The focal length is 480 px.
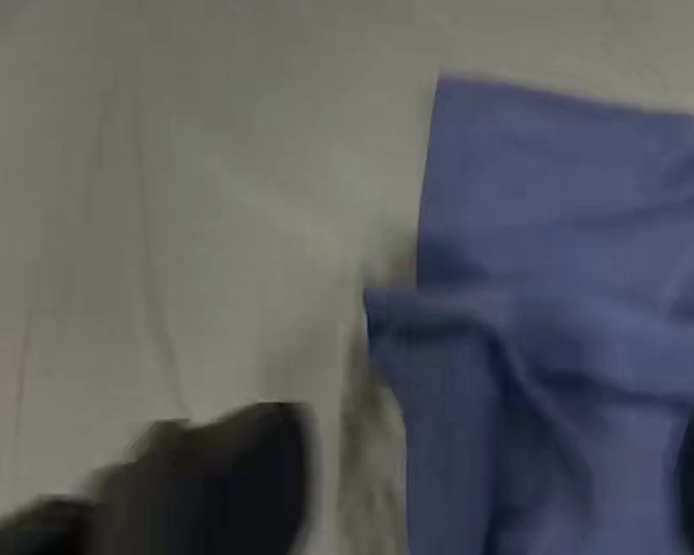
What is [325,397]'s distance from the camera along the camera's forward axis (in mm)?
205

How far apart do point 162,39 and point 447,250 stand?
28.6 cm

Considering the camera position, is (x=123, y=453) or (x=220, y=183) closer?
(x=123, y=453)

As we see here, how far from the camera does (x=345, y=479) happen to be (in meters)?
0.189

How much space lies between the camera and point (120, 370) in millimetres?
222

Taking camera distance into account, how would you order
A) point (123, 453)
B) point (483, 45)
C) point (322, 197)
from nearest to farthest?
point (123, 453) → point (322, 197) → point (483, 45)

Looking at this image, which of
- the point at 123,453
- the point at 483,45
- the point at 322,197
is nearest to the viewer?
the point at 123,453

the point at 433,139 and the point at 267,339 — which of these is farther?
the point at 433,139

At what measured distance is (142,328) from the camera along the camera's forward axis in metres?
0.229

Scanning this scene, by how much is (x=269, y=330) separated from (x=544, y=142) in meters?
0.177

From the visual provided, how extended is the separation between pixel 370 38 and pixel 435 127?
102mm

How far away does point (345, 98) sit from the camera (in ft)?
0.925

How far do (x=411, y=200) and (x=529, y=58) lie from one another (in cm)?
15.1

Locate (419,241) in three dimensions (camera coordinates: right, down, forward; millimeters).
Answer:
(35, -17, 229)

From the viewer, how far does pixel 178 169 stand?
0.271 metres

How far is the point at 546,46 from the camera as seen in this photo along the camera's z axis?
295 millimetres

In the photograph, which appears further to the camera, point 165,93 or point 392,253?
point 165,93

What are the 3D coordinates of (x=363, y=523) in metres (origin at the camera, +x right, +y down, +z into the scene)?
(0.001, 0.098, 0.180)

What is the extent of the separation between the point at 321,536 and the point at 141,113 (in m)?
0.270

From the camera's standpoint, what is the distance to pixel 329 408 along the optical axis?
0.203m

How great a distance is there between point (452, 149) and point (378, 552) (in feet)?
0.666

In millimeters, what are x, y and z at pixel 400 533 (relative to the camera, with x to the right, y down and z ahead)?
(15, 102, 176)

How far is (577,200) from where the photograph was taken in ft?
0.727
